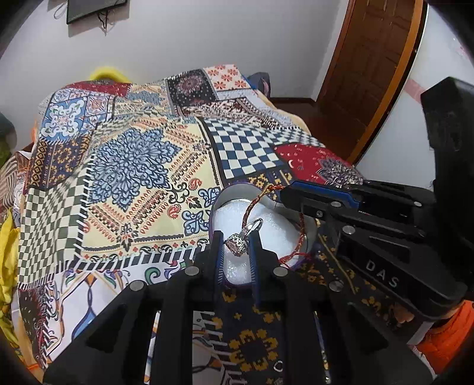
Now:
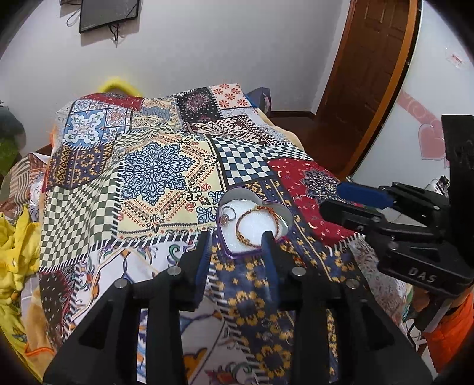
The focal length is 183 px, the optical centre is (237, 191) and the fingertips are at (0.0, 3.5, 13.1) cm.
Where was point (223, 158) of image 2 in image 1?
[219, 144]
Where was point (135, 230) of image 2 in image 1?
[103, 245]
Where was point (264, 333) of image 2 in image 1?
[278, 379]
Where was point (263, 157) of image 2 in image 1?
[268, 143]
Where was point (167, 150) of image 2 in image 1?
[147, 137]
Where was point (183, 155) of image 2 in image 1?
[167, 142]
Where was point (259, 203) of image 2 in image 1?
[267, 203]
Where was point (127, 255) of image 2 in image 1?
[93, 282]
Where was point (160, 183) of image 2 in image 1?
[135, 180]
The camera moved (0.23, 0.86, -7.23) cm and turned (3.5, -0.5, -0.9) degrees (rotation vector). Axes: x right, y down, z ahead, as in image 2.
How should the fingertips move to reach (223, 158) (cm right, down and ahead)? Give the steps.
Same point in image 1: (219, 144)
Lens distortion: small
Without the rotation = (219, 144) rotated by (-3.5, 0.5, 0.9) degrees = (221, 156)
Parallax in x = 221 - 223 = -2 px, too small to triangulate
Depth ≈ 31.9 cm
Right of the camera = (x - centre x) × depth / focal length = (223 - 237) × 31.9 / 183 = -2.4 cm
Down from the camera = (y - centre y) × depth / focal length = (158 - 191) × 31.9 / 183 = -5.8 cm
From the fingertips = (right, down, depth) - fingertips = (-2.4, -5.8, 31.9) - (0.0, 3.5, 13.1) = (-2.4, -9.3, 18.8) cm
Between the fingers? no
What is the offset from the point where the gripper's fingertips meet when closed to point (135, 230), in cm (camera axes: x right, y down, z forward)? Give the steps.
Same point in image 1: (103, 245)
Lens distortion: too large to triangulate
Depth ≈ 20.5 cm
Right of the camera ≈ -13.2 cm
Down from the camera ≈ 5.1 cm
From the fingertips = (right, down, depth) - fingertips = (-13.2, 5.1, 20.5) - (0.0, 3.5, 13.1) = (-13.2, 1.6, 7.4) cm
Between the fingers? no
